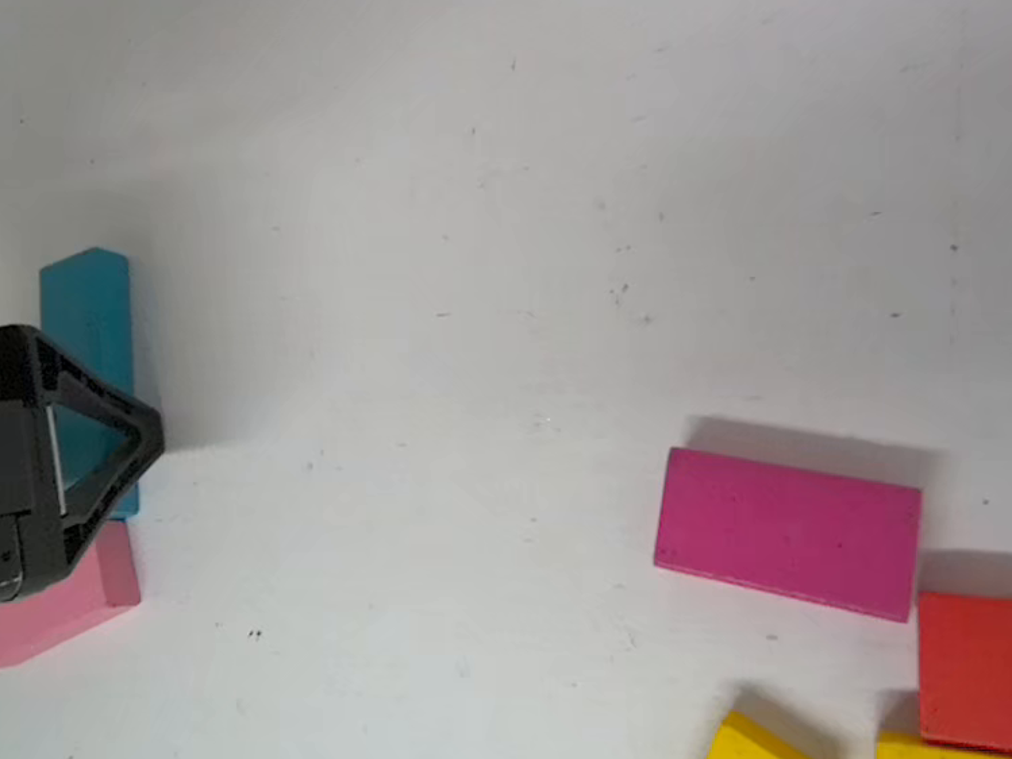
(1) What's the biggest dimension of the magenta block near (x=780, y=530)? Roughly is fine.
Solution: Roughly 6 cm.
